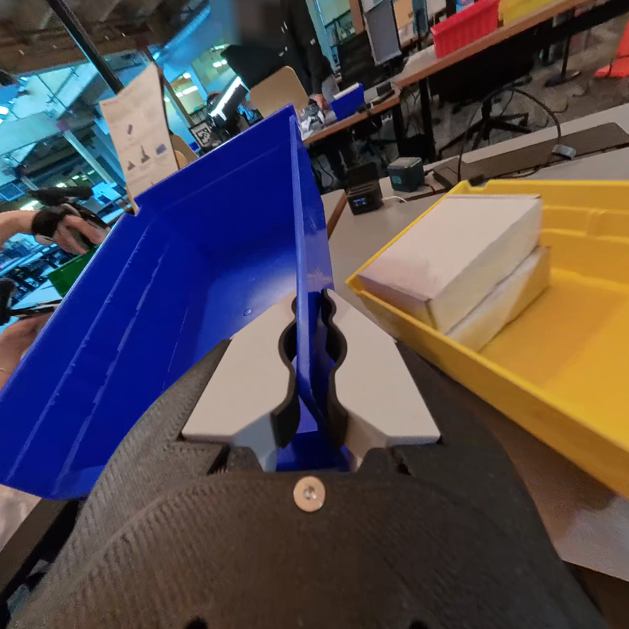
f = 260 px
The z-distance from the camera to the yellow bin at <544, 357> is 25.8 cm.
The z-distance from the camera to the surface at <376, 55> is 208.8 cm.
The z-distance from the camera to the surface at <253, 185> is 29.7 cm.
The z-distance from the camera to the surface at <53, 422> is 18.1 cm.
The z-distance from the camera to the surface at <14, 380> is 17.2 cm.
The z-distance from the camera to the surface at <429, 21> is 285.0 cm.
